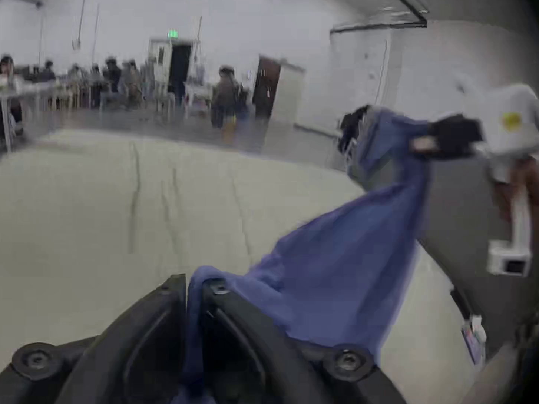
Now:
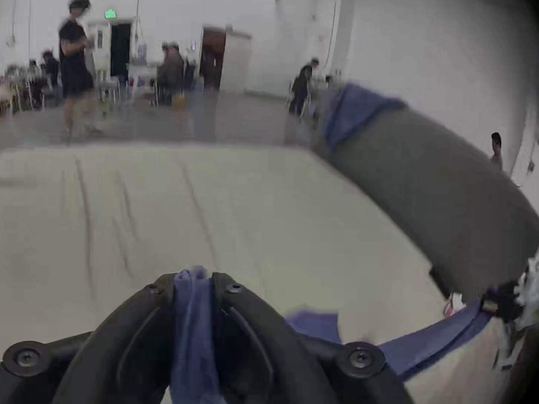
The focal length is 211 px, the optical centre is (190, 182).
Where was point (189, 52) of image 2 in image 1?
[244, 78]
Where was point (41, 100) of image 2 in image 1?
[99, 103]
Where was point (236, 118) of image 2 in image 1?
[282, 147]
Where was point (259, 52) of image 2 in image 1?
[311, 86]
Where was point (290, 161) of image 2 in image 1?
[327, 179]
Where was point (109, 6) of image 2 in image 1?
[172, 26]
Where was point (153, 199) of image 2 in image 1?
[199, 183]
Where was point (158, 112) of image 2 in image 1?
[210, 130]
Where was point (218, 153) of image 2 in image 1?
[261, 162]
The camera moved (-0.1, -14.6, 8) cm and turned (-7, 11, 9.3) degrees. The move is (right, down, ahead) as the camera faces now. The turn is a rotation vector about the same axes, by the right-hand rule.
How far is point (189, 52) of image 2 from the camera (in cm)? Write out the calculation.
Same point in image 1: (244, 78)
Lens distortion: too large to triangulate
Depth by eye ~ 572.6 cm
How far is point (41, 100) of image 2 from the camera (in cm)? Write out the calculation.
Same point in image 1: (99, 103)
Lens distortion: too large to triangulate
Depth by eye ~ 348.6 cm
